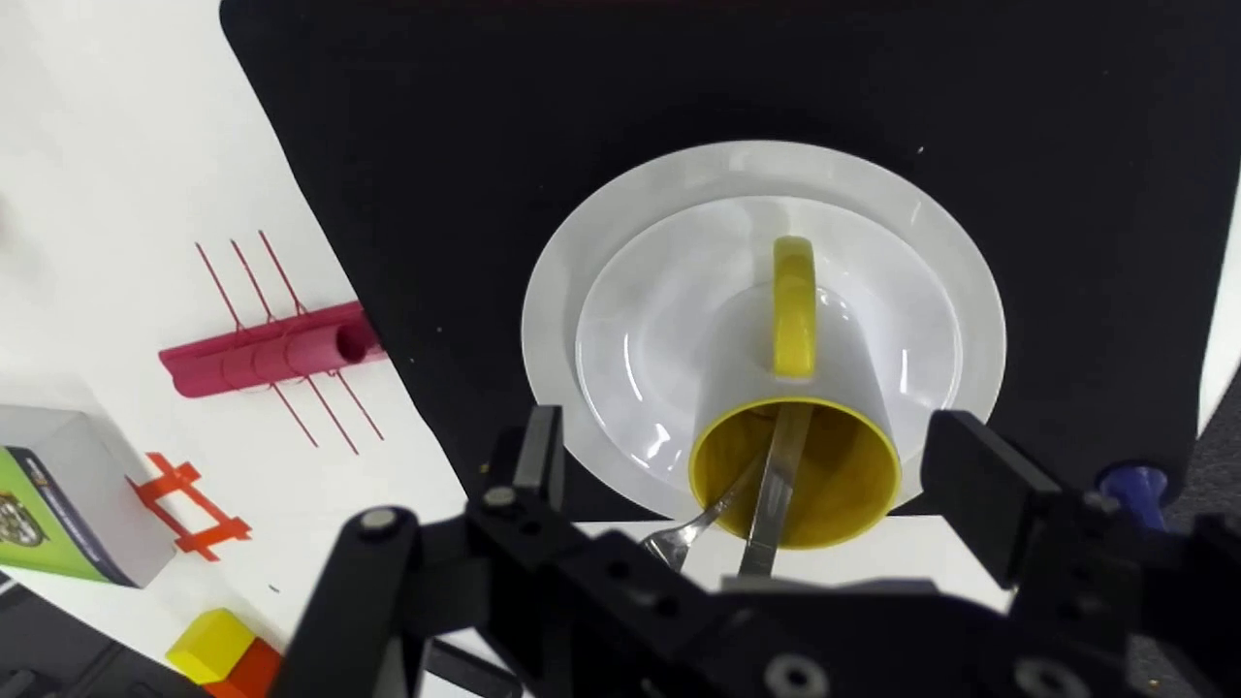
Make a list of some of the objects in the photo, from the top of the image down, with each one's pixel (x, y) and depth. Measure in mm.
1. black placemat: [1090, 151]; 274 mm
2. white plate: [561, 278]; 338 mm
3. white plate: [644, 325]; 349 mm
4. white and yellow mug: [789, 339]; 244 mm
5. rolled red cloth: [330, 347]; 407 mm
6. silver knife: [792, 425]; 293 mm
7. blue plastic object: [1139, 488]; 344 mm
8. green and white box: [69, 506]; 555 mm
9. yellow block: [215, 642]; 680 mm

